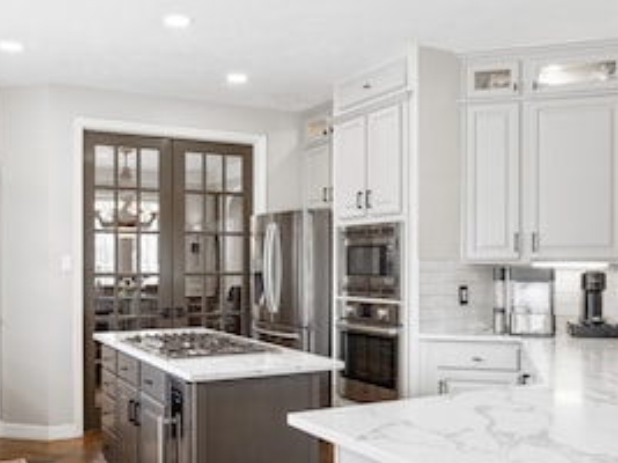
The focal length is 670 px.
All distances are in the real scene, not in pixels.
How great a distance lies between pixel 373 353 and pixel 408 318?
13.7 inches

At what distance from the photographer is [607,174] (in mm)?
3905

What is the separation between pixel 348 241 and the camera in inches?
180

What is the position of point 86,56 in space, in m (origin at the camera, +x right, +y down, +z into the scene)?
(-1.38, -1.07, 4.12)

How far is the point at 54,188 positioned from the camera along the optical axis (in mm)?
4675

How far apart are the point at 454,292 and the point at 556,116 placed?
1.18 meters

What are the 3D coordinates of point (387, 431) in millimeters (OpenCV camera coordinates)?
(170, 442, 1452)

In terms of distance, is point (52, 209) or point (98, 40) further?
point (52, 209)

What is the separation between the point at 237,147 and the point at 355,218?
146 centimetres

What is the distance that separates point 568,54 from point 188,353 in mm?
2771

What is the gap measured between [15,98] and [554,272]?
3.85 m

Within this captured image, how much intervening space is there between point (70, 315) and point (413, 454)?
389 cm

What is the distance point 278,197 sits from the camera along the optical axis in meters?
5.56

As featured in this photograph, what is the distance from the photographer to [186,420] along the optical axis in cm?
264

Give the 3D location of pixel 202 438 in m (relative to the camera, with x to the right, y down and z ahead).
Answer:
(-0.43, 0.83, 2.59)

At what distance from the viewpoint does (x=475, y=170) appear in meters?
4.12

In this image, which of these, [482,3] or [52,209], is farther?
[52,209]

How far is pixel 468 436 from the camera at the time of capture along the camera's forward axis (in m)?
1.42

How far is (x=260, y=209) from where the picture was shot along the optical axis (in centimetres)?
549

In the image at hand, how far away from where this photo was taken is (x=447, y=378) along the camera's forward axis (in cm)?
399

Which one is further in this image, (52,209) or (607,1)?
(52,209)
